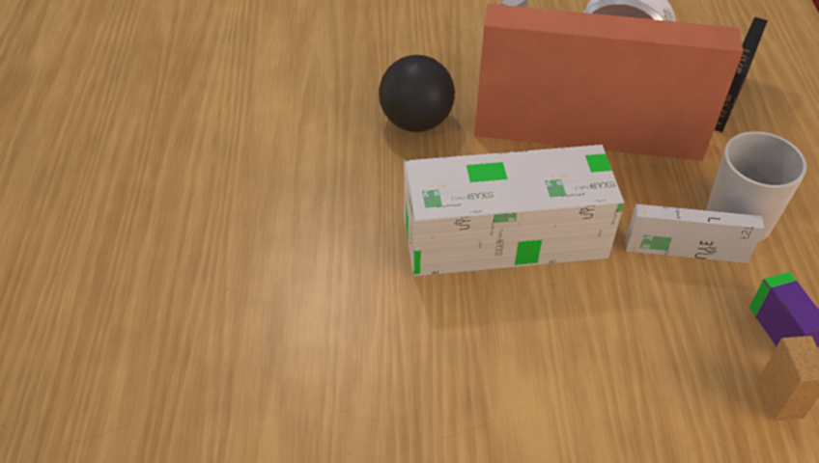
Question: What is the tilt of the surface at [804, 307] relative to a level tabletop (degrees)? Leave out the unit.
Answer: 0

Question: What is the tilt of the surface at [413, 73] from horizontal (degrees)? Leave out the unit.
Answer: 20

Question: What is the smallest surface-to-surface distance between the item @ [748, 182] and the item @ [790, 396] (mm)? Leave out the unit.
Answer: 120

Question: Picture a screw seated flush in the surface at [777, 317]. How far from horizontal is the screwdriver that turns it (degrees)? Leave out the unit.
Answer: 0

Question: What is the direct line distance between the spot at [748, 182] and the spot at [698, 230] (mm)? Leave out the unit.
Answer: 50

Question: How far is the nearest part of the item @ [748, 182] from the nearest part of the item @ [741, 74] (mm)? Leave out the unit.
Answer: 72

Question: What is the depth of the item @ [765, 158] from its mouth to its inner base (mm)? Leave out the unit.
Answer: 64

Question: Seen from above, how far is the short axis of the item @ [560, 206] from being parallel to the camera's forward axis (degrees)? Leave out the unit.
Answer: 7

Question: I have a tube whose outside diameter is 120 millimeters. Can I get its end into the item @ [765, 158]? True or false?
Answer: false

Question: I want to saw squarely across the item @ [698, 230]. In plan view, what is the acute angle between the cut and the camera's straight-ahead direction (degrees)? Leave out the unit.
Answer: 7

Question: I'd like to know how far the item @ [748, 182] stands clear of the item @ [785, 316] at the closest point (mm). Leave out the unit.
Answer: 54

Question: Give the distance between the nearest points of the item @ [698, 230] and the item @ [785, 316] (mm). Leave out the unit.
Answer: 37

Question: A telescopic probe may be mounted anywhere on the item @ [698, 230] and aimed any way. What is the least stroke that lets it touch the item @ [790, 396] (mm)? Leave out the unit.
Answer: 103

